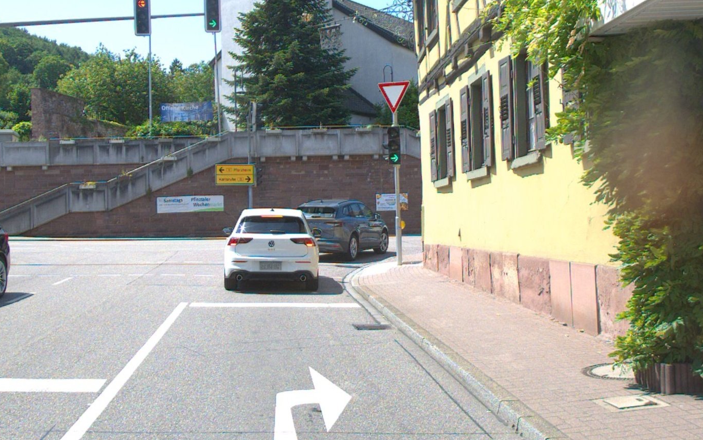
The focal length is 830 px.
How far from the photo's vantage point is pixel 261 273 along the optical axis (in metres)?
14.6

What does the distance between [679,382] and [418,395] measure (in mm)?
1949

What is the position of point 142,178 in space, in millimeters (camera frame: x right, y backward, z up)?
(-10936, -42823, 2097)

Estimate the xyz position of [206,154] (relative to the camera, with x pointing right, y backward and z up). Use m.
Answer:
(-7.59, -43.05, 3.28)

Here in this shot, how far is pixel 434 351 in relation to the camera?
345 inches

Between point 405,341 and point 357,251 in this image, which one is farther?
point 357,251

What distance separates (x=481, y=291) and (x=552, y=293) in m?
2.92

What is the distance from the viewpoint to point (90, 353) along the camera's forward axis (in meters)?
8.39

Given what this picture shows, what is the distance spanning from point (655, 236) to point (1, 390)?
17.1 feet

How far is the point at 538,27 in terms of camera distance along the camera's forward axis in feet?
21.6

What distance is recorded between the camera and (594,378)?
670 cm

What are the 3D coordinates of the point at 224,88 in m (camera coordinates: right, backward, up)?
(-9.17, -59.13, 9.02)

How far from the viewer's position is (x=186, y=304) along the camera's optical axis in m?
12.7

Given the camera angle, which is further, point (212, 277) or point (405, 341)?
point (212, 277)

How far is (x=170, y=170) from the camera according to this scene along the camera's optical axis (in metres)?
42.9

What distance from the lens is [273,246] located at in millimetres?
14561

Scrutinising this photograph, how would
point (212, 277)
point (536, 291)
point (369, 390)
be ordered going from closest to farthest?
1. point (369, 390)
2. point (536, 291)
3. point (212, 277)

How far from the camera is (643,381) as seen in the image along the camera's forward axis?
21.3 feet

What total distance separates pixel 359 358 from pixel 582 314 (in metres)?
2.65

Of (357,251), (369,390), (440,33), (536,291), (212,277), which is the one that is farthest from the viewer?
(357,251)

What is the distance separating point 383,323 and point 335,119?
3870 cm

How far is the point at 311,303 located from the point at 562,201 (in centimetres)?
463

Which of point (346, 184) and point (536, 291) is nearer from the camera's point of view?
point (536, 291)
